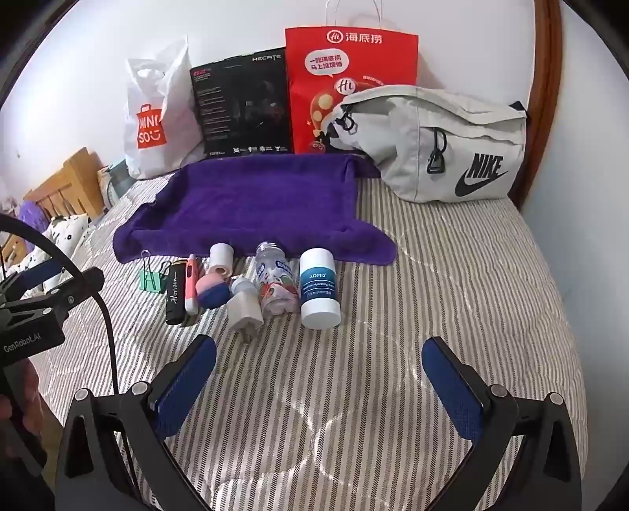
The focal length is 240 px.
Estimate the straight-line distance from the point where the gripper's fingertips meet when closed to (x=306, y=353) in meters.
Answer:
0.09

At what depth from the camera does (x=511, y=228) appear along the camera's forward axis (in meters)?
0.32

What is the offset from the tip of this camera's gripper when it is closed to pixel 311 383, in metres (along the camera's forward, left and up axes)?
(0.058, 0.008, -0.062)

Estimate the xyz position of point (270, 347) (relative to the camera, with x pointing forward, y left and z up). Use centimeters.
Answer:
(21.1, 4.6, -7.4)

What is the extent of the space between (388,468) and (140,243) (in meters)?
0.40

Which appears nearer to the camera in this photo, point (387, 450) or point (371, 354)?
point (387, 450)

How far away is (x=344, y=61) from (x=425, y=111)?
6.67 inches

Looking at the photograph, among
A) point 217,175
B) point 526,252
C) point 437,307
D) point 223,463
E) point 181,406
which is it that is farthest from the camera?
point 217,175

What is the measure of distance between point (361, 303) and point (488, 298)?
0.16 meters

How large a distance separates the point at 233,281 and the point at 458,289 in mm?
256

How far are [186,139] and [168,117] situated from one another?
0.08 meters

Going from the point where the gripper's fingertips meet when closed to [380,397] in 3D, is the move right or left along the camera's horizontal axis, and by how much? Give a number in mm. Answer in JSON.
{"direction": "right", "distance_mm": 49}

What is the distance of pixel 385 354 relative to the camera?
0.667ft

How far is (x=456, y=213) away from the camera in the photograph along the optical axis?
1.108 ft

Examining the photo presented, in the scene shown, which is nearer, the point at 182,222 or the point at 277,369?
the point at 277,369

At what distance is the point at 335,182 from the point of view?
37.6 cm

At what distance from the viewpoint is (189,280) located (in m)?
0.25

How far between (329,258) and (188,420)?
0.687ft

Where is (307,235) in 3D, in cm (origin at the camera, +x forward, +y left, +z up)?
(25.4, 1.3, 3.3)

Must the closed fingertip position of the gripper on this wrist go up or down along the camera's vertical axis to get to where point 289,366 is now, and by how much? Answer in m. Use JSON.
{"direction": "down", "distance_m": 0.050}

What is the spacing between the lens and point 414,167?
29.9 cm

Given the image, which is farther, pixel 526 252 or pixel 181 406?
pixel 526 252

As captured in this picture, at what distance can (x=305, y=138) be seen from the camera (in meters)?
0.42

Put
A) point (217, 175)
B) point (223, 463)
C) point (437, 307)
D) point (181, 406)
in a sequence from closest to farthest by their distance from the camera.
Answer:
1. point (181, 406)
2. point (223, 463)
3. point (437, 307)
4. point (217, 175)

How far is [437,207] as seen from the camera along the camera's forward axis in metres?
0.35

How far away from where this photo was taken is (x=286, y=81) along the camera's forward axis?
0.34 meters

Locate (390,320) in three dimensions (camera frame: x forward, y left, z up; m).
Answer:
(0.225, -0.068, -0.052)
